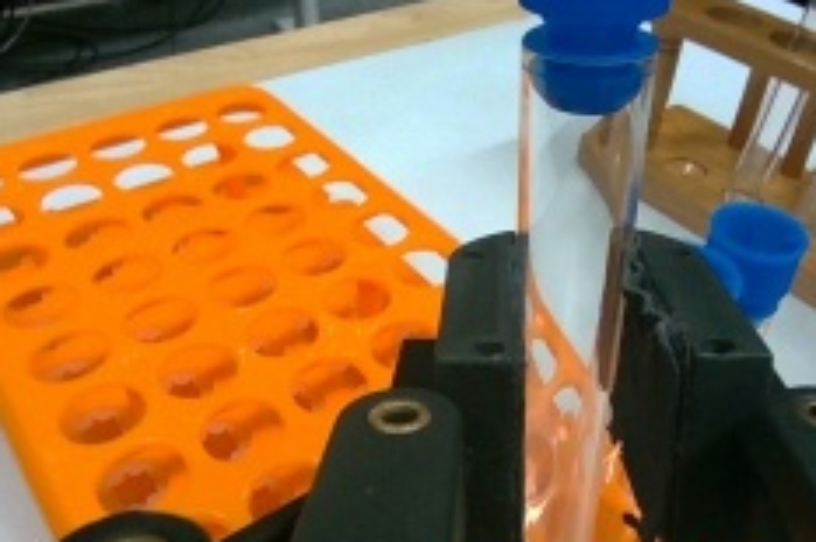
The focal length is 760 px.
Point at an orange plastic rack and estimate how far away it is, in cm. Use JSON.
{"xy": [190, 274], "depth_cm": 21.0}
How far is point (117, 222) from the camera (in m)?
0.227
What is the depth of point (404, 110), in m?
0.392
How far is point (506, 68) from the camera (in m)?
0.440
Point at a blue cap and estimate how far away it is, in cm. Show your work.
Position in the image: (758, 236)
Edge pixels: (715, 212), (789, 286)
Apparent span = √((789 − 715)² + (286 − 212)²) = 105 px
True span ≈ 1.8 cm
Distance = focal length × true span / apparent span = 760 × 1.8 / 105 = 13.0 cm
